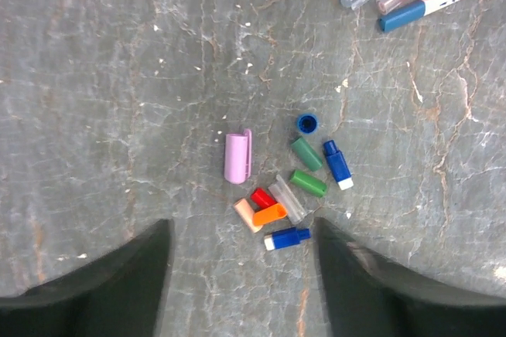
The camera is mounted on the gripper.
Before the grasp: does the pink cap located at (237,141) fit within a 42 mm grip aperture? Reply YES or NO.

YES

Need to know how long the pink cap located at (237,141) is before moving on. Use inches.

1.6 in

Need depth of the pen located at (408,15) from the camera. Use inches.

9.6 in

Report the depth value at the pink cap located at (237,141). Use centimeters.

26.7 cm

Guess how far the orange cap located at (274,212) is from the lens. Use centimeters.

27.5 cm

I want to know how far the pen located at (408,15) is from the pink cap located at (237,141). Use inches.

6.2 in

